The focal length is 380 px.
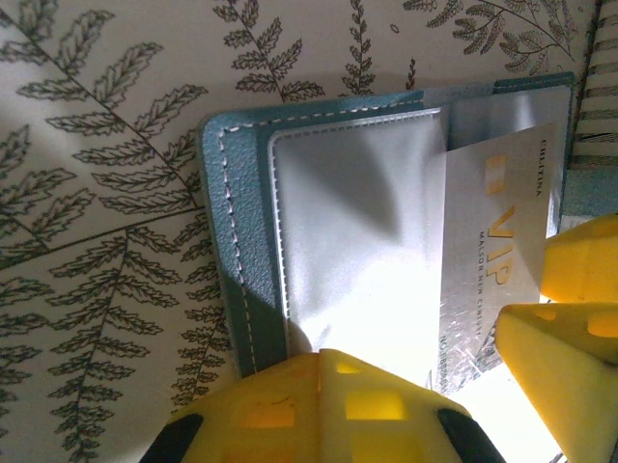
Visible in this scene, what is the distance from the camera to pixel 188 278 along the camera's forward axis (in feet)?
0.24

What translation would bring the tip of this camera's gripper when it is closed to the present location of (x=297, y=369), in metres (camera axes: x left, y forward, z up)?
(0.005, -0.013, 0.005)

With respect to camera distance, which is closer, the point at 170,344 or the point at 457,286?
the point at 170,344

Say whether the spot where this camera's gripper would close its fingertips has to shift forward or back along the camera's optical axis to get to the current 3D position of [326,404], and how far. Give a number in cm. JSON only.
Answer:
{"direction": "back", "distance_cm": 2.8}

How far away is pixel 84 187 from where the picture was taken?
0.198 feet

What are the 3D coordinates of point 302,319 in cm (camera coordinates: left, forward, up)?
(0.2, 8.7, -2.0)

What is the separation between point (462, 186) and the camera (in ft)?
0.34

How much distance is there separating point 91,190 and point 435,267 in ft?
0.28

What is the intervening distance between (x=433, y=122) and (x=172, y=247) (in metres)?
0.07

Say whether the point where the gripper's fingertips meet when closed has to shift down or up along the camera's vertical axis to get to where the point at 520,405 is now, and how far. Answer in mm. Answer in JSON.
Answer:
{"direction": "down", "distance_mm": 55}

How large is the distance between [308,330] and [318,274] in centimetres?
1.4

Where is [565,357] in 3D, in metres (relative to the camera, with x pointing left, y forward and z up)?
(-0.057, 0.084, -0.028)

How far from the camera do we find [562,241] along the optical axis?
13.1 centimetres

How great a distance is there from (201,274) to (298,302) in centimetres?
2.3

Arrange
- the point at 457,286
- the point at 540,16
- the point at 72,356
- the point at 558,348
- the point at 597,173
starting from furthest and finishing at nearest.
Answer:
the point at 597,173 → the point at 540,16 → the point at 457,286 → the point at 558,348 → the point at 72,356

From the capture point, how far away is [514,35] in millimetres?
129

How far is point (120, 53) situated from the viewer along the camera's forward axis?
0.197 feet

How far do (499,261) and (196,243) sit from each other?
3.76 inches

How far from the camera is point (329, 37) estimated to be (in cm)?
8.3

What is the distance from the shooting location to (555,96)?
14.6 cm

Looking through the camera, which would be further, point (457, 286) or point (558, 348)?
point (457, 286)

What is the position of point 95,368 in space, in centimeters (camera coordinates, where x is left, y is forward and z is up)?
(3.9, 6.6, -2.4)

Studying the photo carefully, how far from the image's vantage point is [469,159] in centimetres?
10.4

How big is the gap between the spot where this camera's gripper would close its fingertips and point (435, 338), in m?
0.04

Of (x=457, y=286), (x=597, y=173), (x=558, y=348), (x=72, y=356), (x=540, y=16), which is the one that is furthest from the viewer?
(x=597, y=173)

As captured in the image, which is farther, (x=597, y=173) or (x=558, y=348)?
(x=597, y=173)

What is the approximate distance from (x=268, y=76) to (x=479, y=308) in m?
0.10
